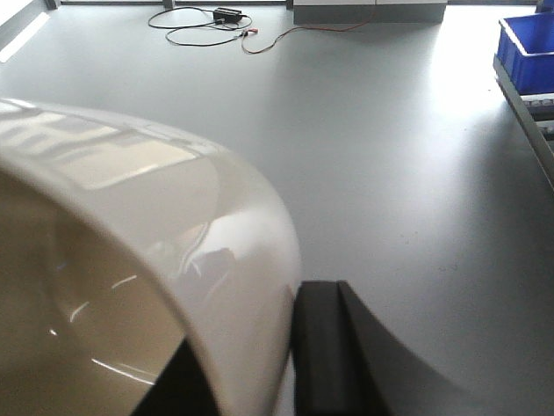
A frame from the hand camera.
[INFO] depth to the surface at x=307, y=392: 80 millimeters
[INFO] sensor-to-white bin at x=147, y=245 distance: 75 millimeters
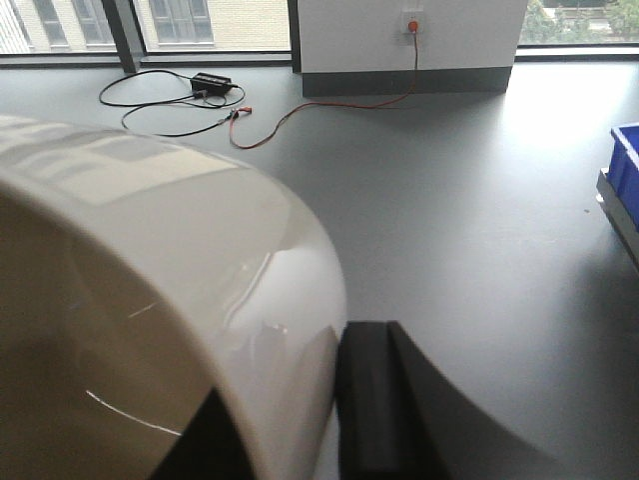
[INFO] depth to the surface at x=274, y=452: 88 millimeters
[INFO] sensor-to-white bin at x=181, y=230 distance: 96 millimeters
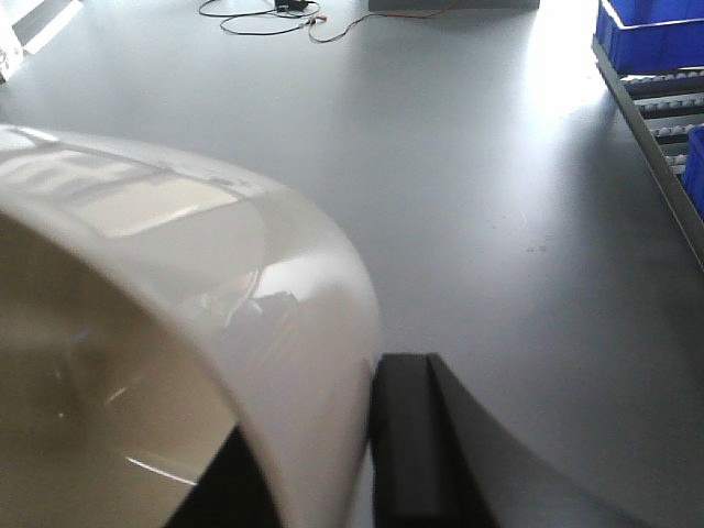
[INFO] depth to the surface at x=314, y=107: 2139 millimeters
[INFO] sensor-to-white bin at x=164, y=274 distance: 80 millimeters
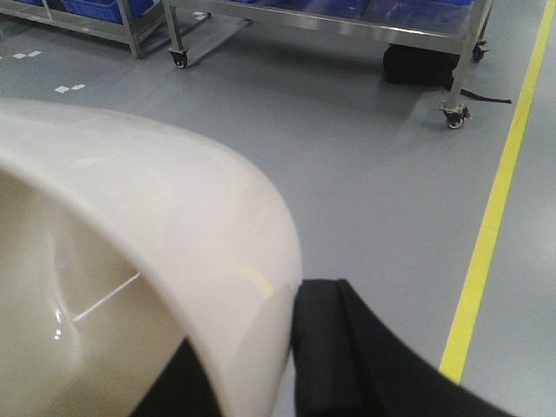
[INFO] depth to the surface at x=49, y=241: 172 millimeters
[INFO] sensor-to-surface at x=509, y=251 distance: 1334 millimeters
